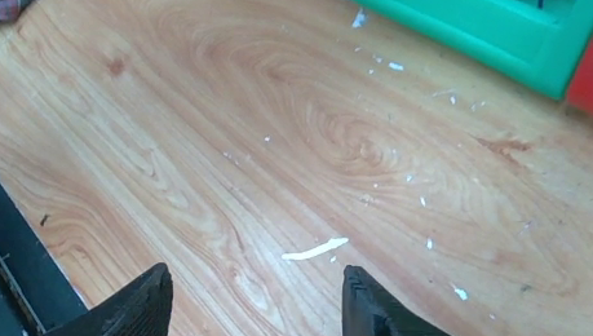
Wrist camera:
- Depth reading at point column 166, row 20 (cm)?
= 38.9
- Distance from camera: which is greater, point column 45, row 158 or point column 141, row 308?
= point column 45, row 158
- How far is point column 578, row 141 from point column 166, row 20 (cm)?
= 27.2
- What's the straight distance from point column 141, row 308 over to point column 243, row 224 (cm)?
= 18.4
